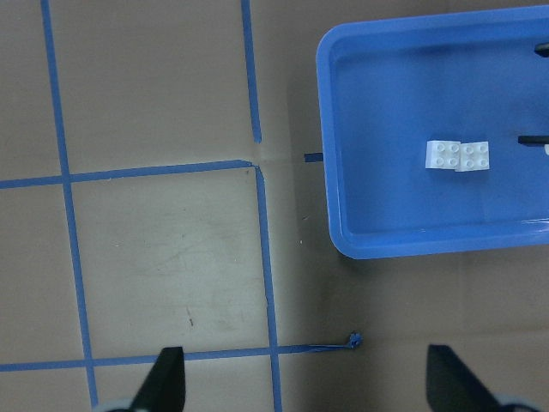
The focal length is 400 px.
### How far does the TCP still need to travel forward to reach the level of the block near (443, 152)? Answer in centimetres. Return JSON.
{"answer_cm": 31.3}

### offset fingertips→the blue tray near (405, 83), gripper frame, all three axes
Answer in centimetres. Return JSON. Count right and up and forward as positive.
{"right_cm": 13.8, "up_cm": 16.8, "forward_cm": 33.6}

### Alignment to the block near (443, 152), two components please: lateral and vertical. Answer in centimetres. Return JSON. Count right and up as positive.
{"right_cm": 17.7, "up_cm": 8.7}

